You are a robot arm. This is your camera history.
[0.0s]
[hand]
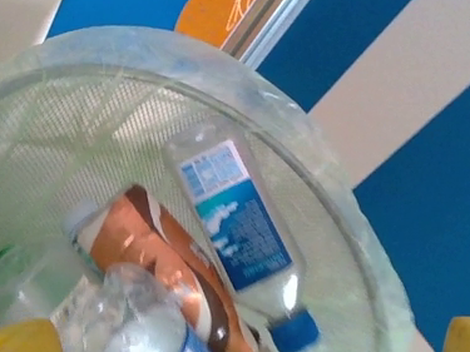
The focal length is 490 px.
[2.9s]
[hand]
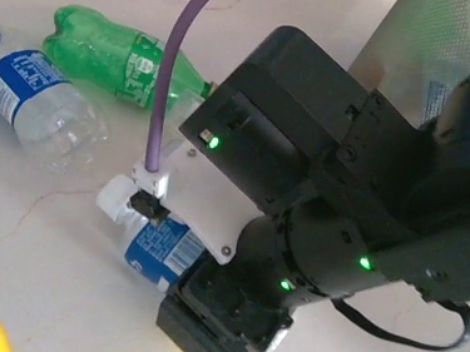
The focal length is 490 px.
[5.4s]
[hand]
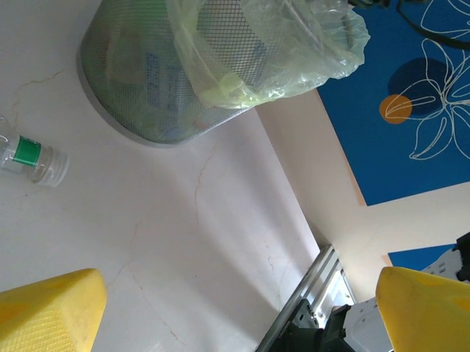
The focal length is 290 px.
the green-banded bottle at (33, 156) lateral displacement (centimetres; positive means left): +19.7
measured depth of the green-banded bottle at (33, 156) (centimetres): 27.5
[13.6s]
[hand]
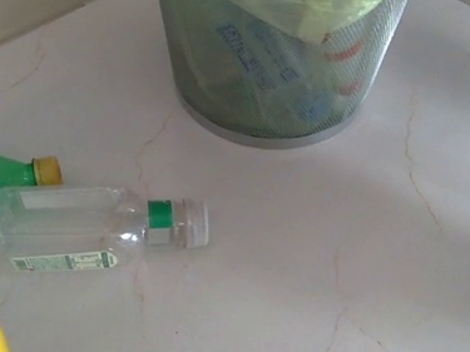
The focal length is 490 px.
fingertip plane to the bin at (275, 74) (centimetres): 32.7
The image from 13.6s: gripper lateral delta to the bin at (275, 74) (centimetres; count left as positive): -2.2
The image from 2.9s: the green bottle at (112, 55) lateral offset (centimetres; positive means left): +11.3
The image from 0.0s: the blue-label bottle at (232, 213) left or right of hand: left
